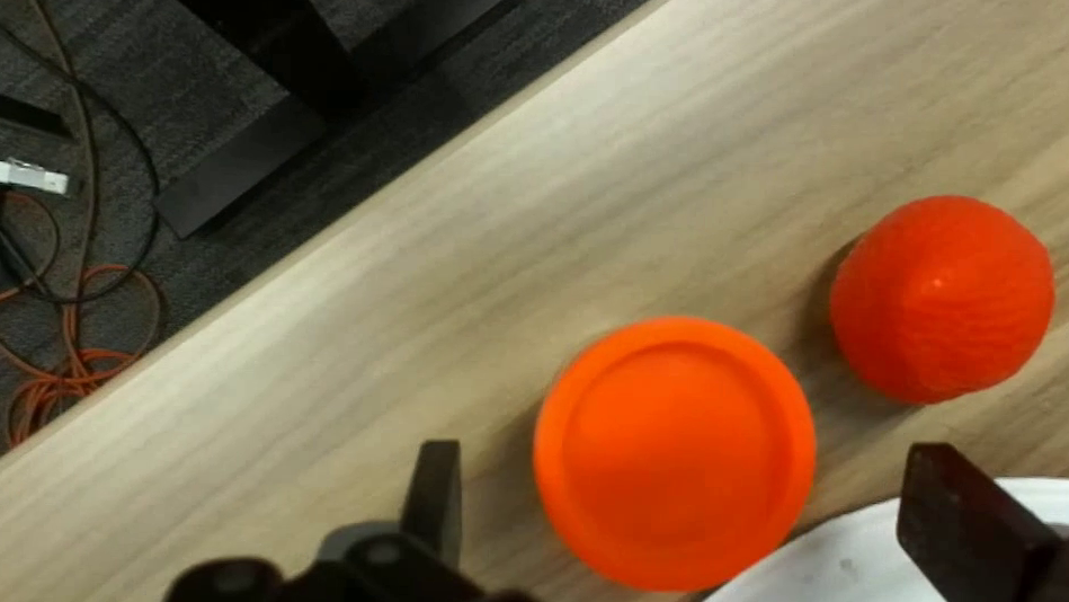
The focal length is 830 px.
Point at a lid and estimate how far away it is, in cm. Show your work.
Pixel: (673, 426)
Edge pixels: (558, 530), (791, 375)
Size in pixels = √((791 − 558)² + (530 − 375)²) = 280 px
True size ≈ 5.1 cm
Depth = focal length × true size / size in pixels = 830 × 5.1 / 280 = 15.1 cm
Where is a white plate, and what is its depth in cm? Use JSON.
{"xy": [837, 595], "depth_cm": 19.3}
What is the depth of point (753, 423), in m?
0.153
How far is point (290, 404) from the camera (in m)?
0.200
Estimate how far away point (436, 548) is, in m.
0.125
